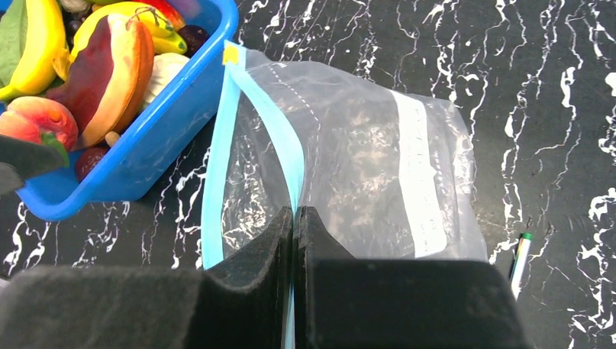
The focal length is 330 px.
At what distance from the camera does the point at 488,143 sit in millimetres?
390

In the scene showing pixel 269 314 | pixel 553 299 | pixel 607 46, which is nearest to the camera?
pixel 269 314

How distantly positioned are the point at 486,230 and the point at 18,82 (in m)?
0.59

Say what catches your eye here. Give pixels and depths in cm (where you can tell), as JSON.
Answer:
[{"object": "zipper", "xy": [287, 152], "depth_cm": 11.7}, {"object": "blue bin", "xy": [172, 126], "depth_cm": 39.8}, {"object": "food", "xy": [104, 65], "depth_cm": 34.8}, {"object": "zip-top bag", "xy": [356, 164]}, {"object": "green pen", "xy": [520, 252], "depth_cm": 35.3}]

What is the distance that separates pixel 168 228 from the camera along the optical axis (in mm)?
449

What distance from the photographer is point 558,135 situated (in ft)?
1.23

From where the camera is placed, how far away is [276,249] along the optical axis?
9.8 cm

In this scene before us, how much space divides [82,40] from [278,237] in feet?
1.53

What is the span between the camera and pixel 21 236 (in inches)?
19.46

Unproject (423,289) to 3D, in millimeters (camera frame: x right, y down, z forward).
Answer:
(11, 11, 32)

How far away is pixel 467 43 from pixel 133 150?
1.394ft

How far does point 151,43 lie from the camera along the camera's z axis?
1.114ft

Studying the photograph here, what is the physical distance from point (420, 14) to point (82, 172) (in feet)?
1.58

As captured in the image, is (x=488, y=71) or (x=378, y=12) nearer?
(x=488, y=71)

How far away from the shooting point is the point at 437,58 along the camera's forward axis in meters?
0.42

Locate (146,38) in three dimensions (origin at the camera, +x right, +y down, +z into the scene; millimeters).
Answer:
(-162, -136, 331)

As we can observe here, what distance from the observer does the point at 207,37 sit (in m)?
0.46

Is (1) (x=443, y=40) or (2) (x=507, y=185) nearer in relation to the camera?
(2) (x=507, y=185)
